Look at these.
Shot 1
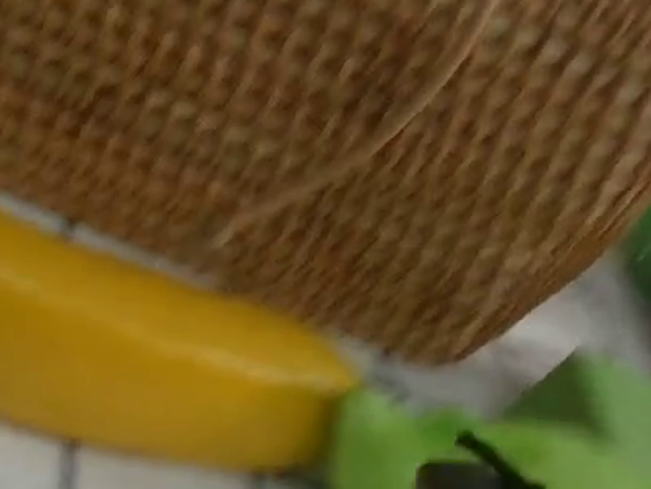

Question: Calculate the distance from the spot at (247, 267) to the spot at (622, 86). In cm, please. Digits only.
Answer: 9

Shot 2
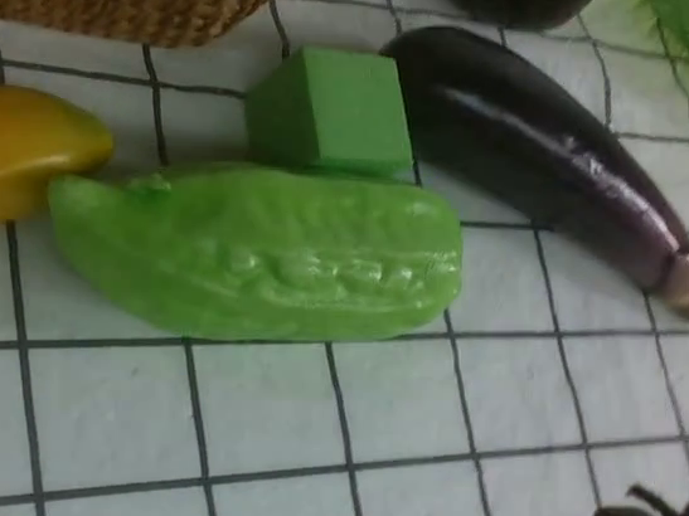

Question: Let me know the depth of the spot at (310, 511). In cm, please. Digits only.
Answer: 33

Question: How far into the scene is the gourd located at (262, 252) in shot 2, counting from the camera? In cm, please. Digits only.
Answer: 29

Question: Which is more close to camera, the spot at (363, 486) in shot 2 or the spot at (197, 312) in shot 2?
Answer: spot at (197, 312) in shot 2

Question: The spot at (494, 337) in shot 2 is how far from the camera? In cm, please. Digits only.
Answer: 39

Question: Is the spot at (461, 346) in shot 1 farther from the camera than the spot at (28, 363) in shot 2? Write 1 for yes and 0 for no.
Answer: 1

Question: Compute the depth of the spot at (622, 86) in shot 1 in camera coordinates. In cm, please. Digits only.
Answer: 33

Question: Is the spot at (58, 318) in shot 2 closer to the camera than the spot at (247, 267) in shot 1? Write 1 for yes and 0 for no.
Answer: 1

